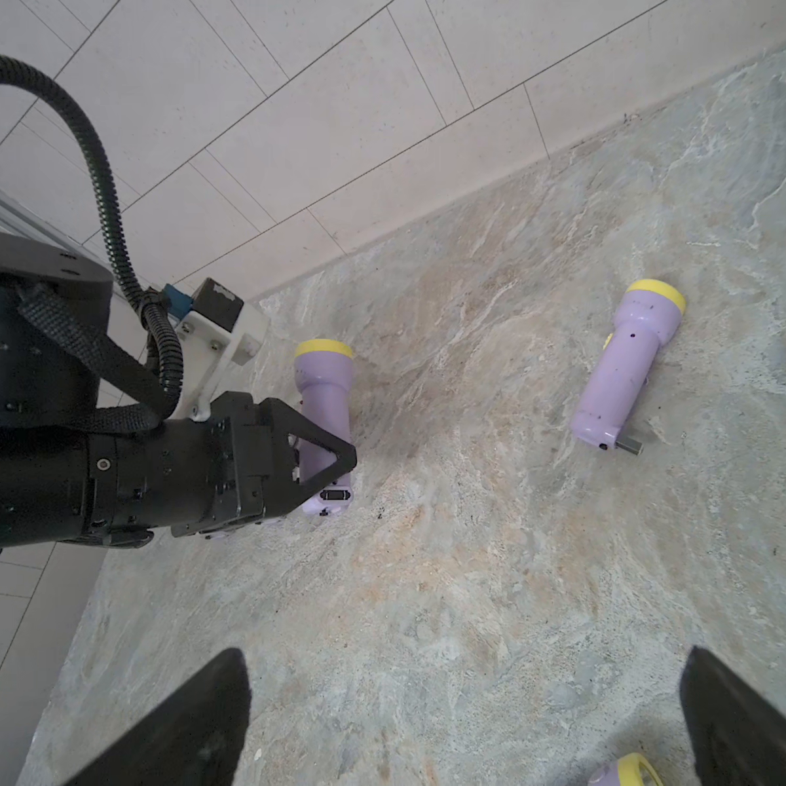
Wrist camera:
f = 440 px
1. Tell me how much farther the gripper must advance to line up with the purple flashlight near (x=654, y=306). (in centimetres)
26.8 cm
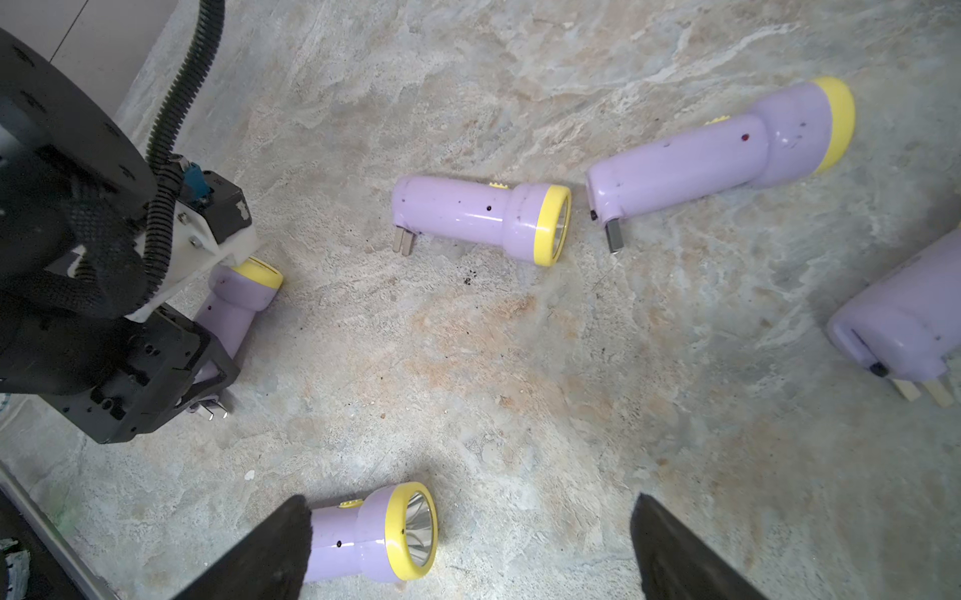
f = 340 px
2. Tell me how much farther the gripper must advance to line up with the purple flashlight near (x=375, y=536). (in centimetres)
5.2 cm
